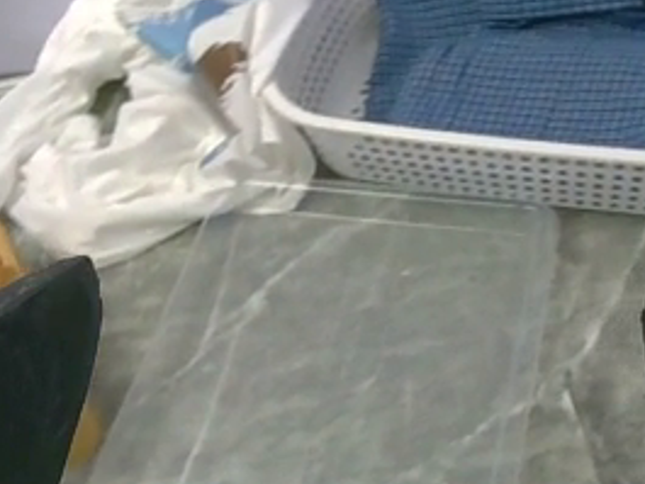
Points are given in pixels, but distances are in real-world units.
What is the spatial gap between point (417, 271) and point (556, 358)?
11.3cm

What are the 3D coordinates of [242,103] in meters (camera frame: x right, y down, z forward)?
(-0.054, -0.095, 0.656)

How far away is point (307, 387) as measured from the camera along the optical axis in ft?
1.99

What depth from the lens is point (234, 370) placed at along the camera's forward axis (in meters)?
0.63

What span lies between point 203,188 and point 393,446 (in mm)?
238

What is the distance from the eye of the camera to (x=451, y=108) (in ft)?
2.16

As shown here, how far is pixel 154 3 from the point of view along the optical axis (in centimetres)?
77.5

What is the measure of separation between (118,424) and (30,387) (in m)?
0.51

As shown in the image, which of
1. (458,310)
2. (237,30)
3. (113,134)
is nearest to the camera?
(458,310)

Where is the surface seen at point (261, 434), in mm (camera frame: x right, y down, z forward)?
(-36, 115, 594)

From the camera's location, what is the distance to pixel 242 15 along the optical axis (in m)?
0.66

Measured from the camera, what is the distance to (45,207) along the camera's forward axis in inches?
28.41

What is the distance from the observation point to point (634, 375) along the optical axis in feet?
1.83

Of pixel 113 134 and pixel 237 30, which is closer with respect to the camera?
pixel 237 30

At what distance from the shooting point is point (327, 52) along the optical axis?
0.72 metres

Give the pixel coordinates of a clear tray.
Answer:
(307, 436)

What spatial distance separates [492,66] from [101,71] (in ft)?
1.07

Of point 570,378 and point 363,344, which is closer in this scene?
point 570,378
